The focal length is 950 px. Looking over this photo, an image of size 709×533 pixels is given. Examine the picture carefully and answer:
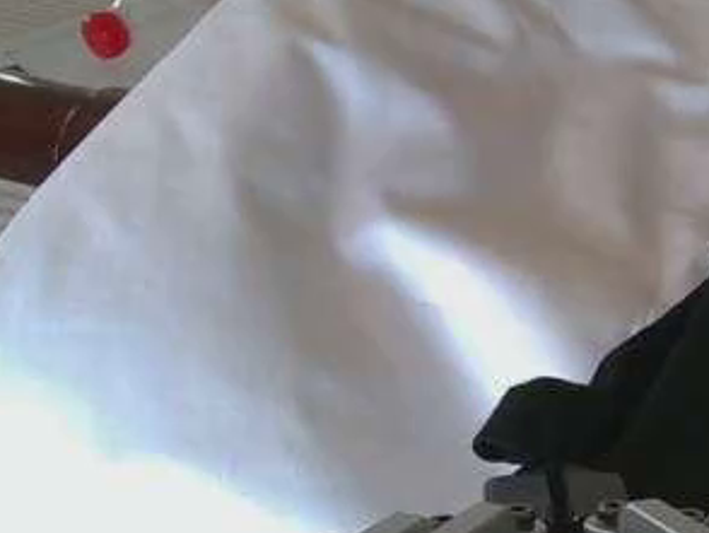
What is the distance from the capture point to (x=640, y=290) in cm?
29.7

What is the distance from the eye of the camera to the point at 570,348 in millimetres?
286

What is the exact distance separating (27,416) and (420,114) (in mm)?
168

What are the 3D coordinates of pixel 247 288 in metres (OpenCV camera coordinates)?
(-0.031, 0.007, 0.295)

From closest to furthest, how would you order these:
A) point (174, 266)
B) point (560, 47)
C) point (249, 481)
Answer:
point (249, 481)
point (174, 266)
point (560, 47)

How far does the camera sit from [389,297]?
0.994 feet

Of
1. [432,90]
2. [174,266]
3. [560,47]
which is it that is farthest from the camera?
[560,47]

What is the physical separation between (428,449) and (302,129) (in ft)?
0.412

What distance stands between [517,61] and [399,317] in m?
0.152

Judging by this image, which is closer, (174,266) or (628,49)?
(174,266)

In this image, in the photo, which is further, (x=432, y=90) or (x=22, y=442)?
(x=432, y=90)

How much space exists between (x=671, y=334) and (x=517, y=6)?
0.636 ft

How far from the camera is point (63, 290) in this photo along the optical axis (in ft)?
0.956

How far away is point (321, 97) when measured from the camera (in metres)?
0.348

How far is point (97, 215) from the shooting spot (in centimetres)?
30.8

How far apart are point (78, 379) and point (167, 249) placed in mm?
47

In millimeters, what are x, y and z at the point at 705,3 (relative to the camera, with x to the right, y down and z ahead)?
(171, -129, 446)

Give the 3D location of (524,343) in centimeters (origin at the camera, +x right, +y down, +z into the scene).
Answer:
(5.3, 2.4, 29.2)

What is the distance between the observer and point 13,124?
1.505ft

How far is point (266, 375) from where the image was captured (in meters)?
0.279

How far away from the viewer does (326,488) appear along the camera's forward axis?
262mm

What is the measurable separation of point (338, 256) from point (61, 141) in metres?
0.196

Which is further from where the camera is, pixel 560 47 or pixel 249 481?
pixel 560 47
